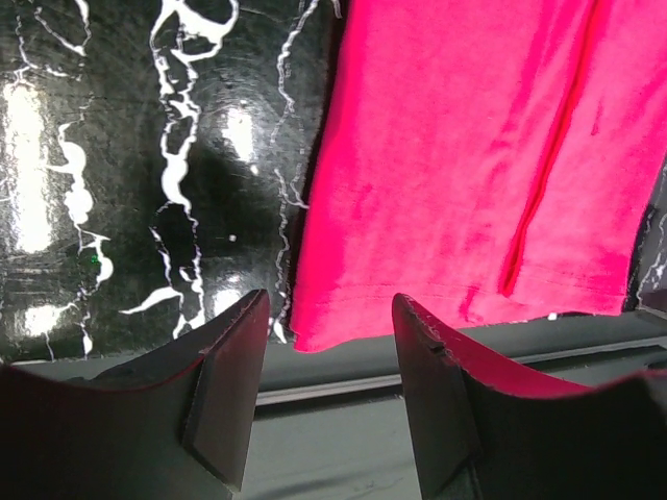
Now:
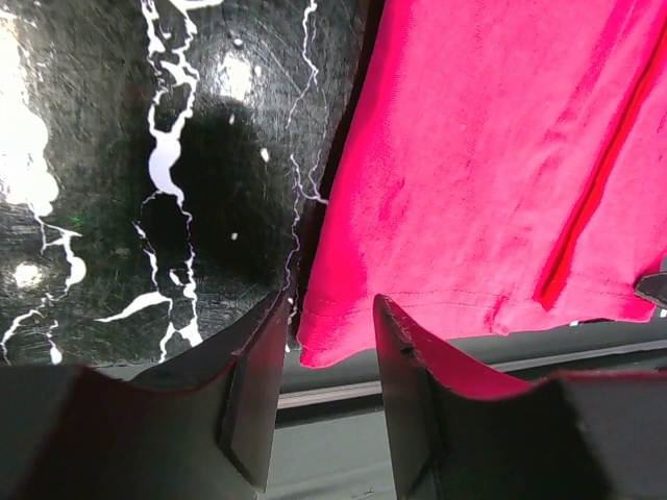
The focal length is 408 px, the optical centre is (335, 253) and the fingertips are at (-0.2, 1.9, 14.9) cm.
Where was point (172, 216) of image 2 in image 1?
[181, 222]
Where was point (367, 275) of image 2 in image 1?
[346, 268]
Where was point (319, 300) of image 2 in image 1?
[306, 291]
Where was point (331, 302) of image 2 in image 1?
[316, 292]
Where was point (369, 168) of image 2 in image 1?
[339, 175]
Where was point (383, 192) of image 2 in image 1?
[353, 195]
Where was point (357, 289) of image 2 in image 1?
[339, 280]
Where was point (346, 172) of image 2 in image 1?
[320, 179]
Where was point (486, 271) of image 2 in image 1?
[455, 264]
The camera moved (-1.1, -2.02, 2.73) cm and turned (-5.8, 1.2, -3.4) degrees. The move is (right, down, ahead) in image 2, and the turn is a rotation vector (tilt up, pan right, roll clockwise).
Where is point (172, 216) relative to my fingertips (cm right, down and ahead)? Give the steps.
Match in image 1: (181, 222)
Lens distortion: small
With the camera's turn undone = (181, 222) rotated by (5.8, -1.2, 3.4) degrees = (172, 170)
Disparity in y = 170 - 216 = -46 px
Pixels from centre = 170 - 253 = -83 px
Depth = (focal length * move down - pixels from centre * move ahead) / disparity = (408 * (-2.02) - (-83) * 2.73) / (-46) = (-824.16 - (-226.59)) / (-46) = -597.57 / (-46) = 13.0 cm
Right of the camera = (x - centre x) * depth / focal length = (172 - 335) * 13.0 / 408 = -5.2 cm
Down from the camera = (y - centre y) * depth / focal length = (216 - 253) * 13.0 / 408 = -1.2 cm
Offset = (right, down, depth) - fingertips = (-5.2, -1.2, 13.0) - (-0.2, 1.9, 14.9) = (-5.0, -3.1, -1.9) cm
Between the fingers? no
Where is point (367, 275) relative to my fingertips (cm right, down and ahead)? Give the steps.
Match in image 1: (346, 268)
Lens distortion: small
With the camera's turn undone = (346, 268) rotated by (5.8, -1.2, 3.4) degrees = (338, 227)
Disparity in y = 227 - 275 = -48 px
Pixels from centre = 227 - 253 = -26 px
Depth = (focal length * move down - pixels from centre * move ahead) / disparity = (408 * (-2.02) - (-26) * 2.73) / (-48) = (-824.16 - (-70.98)) / (-48) = -753.18 / (-48) = 15.7 cm
Right of the camera = (x - centre x) * depth / focal length = (367 - 335) * 15.7 / 408 = 1.2 cm
Down from the camera = (y - centre y) * depth / focal length = (275 - 253) * 15.7 / 408 = 0.8 cm
Offset = (right, down, depth) - fingertips = (1.2, 0.8, 15.7) - (-0.2, 1.9, 14.9) = (1.4, -1.1, 0.8) cm
Between the fingers? maybe
